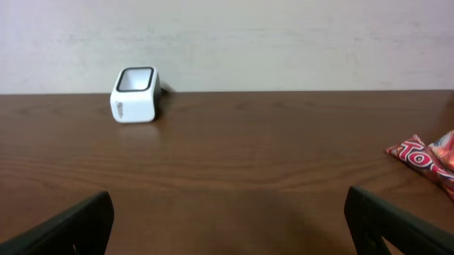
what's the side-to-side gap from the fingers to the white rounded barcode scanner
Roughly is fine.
About 175 millimeters left.
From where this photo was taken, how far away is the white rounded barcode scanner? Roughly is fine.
Its depth is about 448 millimeters.
